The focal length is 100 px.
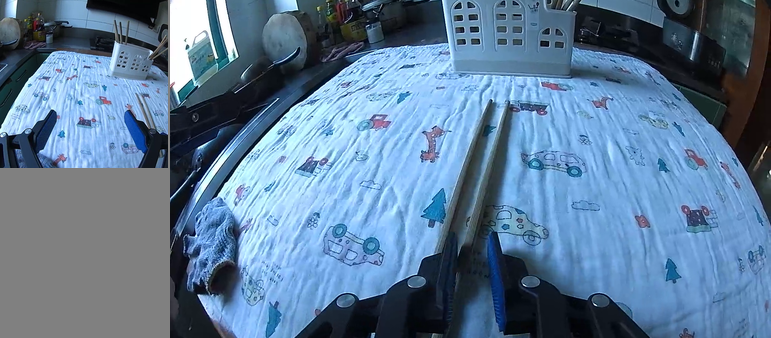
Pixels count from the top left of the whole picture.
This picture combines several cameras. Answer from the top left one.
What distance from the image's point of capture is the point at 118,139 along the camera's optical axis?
0.608 feet

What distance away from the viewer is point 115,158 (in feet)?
0.489

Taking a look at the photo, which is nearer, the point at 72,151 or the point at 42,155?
the point at 42,155

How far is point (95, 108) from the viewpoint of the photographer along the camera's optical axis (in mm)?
256

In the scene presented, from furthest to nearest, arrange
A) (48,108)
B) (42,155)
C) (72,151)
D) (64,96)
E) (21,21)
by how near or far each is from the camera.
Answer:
(21,21), (64,96), (48,108), (72,151), (42,155)

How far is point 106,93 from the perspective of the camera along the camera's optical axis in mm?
310

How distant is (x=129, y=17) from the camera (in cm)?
86.5

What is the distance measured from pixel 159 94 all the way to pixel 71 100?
357 millimetres

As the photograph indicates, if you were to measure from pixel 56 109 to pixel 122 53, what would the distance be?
0.302 metres

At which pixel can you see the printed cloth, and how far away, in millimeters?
(73,83), 334 millimeters

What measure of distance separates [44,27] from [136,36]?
3.655ft

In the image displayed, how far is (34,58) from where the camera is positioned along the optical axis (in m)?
0.685

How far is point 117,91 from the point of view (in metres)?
0.321

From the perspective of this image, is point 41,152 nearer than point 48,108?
Yes

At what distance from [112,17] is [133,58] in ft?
3.052

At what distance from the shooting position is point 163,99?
0.303 metres

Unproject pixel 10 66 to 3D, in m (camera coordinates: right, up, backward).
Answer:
(-0.419, 0.099, -0.436)

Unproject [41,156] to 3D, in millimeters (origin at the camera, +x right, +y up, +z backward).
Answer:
(-82, -135, -133)
